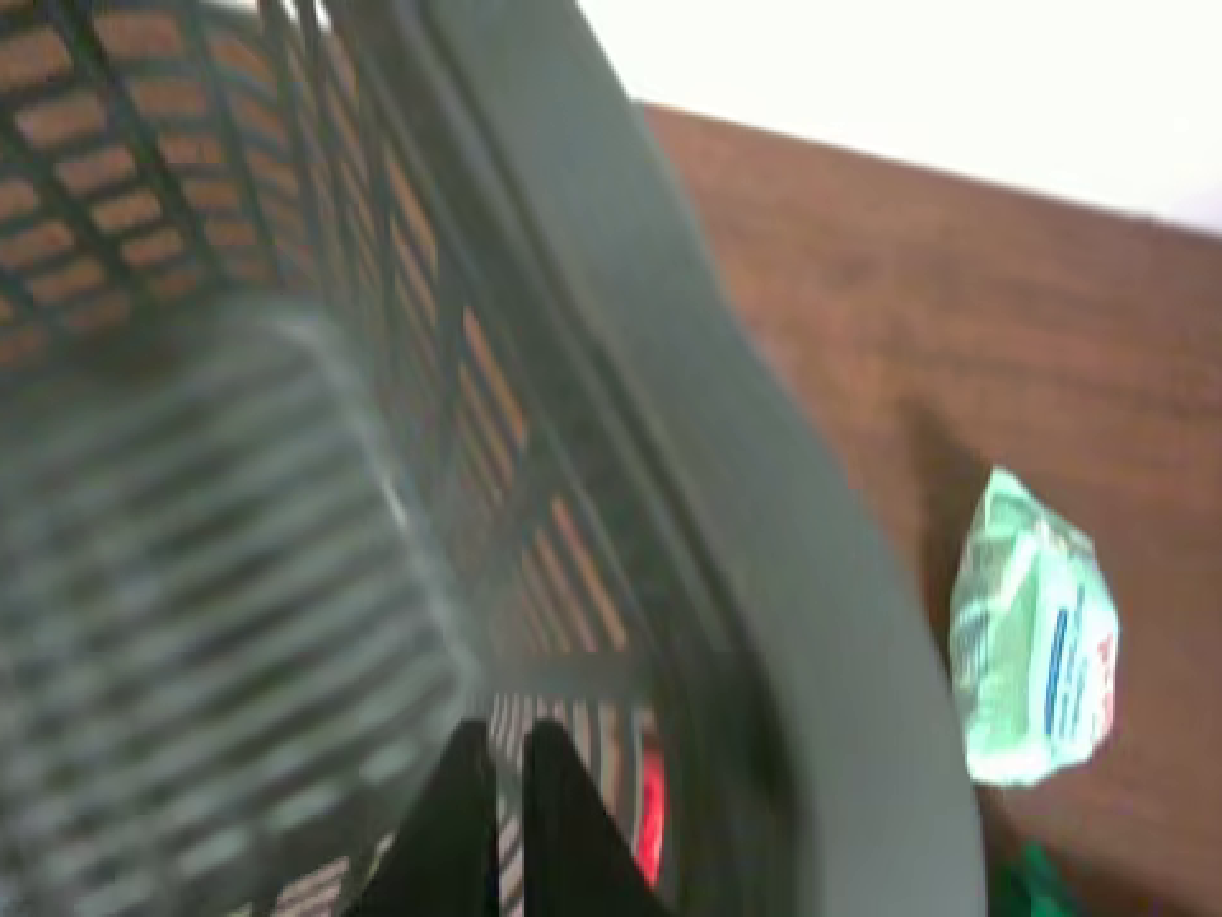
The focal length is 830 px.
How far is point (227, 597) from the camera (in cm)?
32.4
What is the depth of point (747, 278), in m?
0.41
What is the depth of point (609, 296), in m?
0.10
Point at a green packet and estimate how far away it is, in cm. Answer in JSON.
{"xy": [1034, 612], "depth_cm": 32.1}
